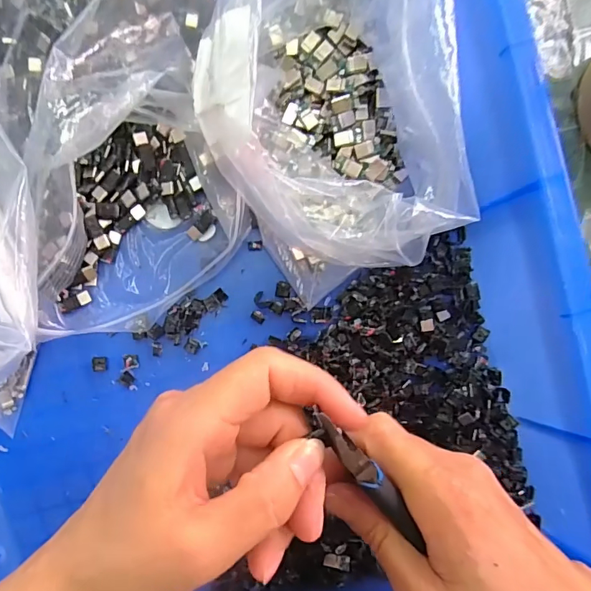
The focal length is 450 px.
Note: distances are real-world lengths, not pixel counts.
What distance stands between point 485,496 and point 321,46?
25.0cm

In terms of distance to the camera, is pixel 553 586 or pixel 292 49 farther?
pixel 292 49

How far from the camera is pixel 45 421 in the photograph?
263 millimetres

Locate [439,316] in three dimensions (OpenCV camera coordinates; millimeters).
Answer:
(85, 16, 293)

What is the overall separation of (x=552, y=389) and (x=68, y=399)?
0.28 m

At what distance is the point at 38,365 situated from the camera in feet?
0.87

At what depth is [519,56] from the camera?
0.23 metres

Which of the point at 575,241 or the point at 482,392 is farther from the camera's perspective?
the point at 482,392

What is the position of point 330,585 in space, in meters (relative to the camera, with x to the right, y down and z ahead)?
(0.021, 0.176, 0.256)

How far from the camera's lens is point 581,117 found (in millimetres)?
318

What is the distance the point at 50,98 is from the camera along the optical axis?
0.20m

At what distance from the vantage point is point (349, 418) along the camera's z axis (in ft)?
0.53

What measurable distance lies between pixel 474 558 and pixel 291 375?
91mm

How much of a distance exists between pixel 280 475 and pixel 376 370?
147mm

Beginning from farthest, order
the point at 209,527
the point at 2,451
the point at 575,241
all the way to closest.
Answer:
the point at 2,451, the point at 575,241, the point at 209,527

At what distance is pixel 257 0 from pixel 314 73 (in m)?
0.07

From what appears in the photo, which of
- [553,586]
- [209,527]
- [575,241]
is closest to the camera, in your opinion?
[209,527]

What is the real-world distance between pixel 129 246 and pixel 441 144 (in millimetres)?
180

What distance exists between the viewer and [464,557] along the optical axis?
0.16 meters

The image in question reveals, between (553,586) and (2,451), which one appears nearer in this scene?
(553,586)

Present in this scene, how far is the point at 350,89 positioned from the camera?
0.28 meters

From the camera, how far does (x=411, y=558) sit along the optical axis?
16.8 cm

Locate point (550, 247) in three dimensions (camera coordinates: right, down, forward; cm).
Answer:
(11.5, -1.9, 23.3)
